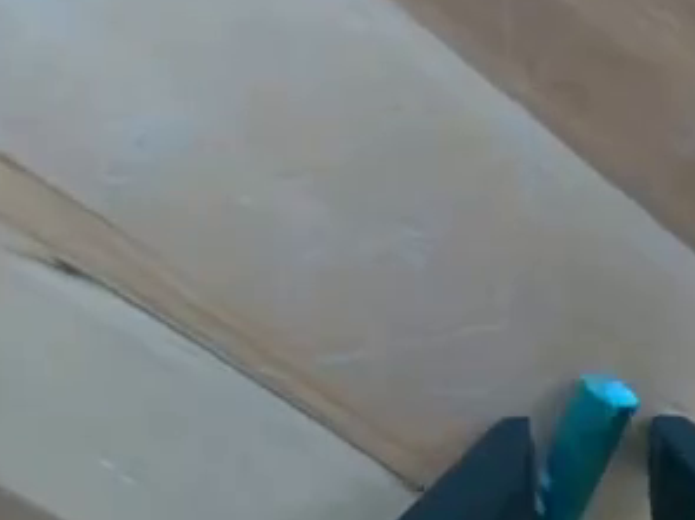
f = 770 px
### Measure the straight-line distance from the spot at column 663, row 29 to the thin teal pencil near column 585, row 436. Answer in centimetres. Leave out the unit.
5.6

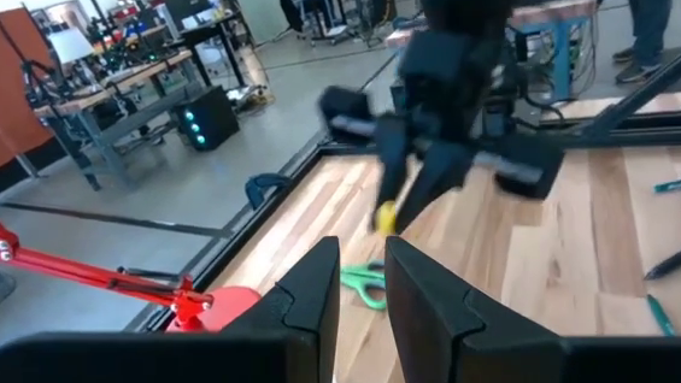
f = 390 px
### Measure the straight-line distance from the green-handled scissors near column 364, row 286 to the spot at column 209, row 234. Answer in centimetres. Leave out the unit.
239.2

